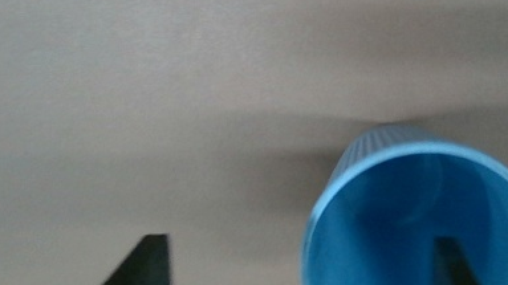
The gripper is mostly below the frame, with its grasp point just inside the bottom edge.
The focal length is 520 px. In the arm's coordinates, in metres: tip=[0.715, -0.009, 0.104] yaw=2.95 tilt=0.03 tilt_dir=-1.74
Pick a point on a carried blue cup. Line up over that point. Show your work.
Carried blue cup: pixel (405, 186)
Where the gripper would land: (299, 272)
Error right in the image ≈ 0.048 m
Error up in the image ≈ 0.000 m
Image right, in the arm's axes = (cos(yaw), sin(yaw)) = (cos(2.95), sin(2.95)) = (-0.982, 0.190)
Image up, in the arm's axes = (-sin(yaw), cos(yaw)) = (-0.190, -0.982)
Move = error right × image right + error up × image up = 0.048 × (-0.982, 0.190) + 0.000 × (-0.190, -0.982) = (-0.047, 0.009) m
New position = tip + move = (0.715, -0.009) + (-0.047, 0.009) = (0.668, 0.000) m
Length of the move = √((-0.047)² + 0.009²) = 0.048 m
Lined up before moving (within 0.02 m)? 0.048 ≥ 0.02, so no
